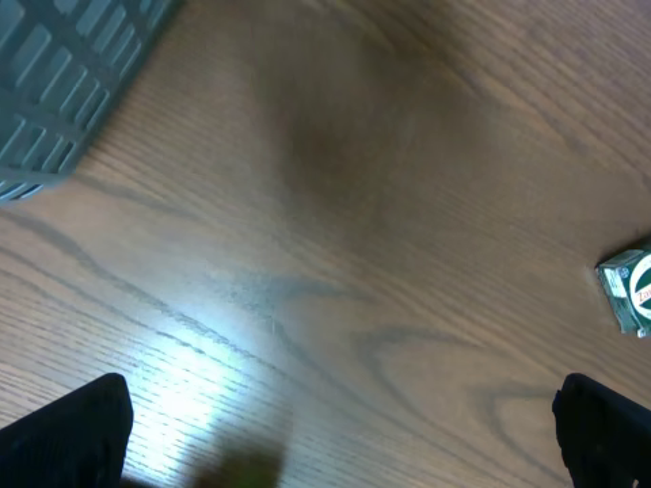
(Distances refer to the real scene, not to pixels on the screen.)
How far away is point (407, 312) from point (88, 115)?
0.259 meters

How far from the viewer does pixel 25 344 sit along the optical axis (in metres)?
0.312

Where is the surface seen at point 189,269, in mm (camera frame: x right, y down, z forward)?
(-99, 18, 324)

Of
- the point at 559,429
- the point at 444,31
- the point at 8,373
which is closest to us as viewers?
the point at 559,429

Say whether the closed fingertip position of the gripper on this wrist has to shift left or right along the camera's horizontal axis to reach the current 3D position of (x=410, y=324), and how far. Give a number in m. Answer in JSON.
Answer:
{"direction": "right", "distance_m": 0.065}

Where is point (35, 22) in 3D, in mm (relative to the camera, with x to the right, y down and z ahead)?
(-113, -87, 174)

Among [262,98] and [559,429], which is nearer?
[559,429]

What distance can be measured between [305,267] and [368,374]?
9.7 cm

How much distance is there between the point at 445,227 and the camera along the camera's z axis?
346mm

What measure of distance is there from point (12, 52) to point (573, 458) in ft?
0.734

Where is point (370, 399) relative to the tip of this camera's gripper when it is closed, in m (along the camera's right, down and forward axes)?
(0.033, 0.087, 0.246)

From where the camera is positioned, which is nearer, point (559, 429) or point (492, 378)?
point (559, 429)

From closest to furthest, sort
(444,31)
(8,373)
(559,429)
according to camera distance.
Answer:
1. (559,429)
2. (8,373)
3. (444,31)

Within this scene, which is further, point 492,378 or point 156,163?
point 492,378

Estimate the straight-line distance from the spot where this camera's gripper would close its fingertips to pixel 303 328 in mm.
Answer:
242

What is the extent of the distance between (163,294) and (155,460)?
122 millimetres

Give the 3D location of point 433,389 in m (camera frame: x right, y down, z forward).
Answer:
(0.086, 0.116, 0.347)

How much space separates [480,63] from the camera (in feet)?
1.141

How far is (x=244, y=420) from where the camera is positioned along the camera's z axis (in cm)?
33.1

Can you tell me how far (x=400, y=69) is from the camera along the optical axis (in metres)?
0.340

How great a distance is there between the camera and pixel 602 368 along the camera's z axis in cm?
36.5

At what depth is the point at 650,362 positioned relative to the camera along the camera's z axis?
14.56 inches

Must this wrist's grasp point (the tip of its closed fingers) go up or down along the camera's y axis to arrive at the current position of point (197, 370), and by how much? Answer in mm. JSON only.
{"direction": "down", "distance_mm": 59}

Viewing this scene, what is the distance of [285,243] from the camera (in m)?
0.332

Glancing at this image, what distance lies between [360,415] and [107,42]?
0.300 metres

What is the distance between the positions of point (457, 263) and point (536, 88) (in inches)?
6.23

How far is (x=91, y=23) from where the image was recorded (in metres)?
0.212
